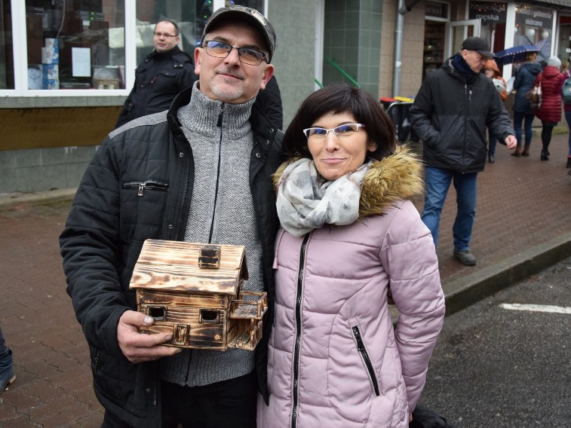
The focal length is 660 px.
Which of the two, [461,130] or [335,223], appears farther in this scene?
[461,130]

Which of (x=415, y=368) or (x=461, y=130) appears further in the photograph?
(x=461, y=130)

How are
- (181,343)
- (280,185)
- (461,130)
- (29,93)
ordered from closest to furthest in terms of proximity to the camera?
(181,343) → (280,185) → (461,130) → (29,93)

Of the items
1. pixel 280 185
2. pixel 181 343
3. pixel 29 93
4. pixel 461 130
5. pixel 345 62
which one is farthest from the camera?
pixel 345 62

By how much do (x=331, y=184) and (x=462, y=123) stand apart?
3929 millimetres

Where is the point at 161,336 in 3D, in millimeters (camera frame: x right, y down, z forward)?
(-339, 336, 1810)

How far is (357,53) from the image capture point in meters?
12.4

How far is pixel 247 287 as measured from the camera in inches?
86.7

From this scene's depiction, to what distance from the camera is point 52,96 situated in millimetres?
7923

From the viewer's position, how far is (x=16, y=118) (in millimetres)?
7702

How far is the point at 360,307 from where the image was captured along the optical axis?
217cm

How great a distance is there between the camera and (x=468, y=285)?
5537mm

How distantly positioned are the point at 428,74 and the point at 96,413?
425 cm

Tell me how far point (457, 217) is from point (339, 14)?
7.33 meters

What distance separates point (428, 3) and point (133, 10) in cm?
829

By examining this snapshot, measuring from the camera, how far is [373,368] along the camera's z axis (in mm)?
2159

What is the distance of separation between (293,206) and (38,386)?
2.40 m

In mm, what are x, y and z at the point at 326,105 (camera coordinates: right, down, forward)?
(141, -371, 2251)

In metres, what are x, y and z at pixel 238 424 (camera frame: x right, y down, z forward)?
(-0.16, 0.73, 2.28)

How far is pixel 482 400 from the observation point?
13.0 ft

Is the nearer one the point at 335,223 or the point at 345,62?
the point at 335,223

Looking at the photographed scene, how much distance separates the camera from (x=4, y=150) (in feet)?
25.6

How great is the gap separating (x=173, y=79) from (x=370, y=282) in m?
3.82
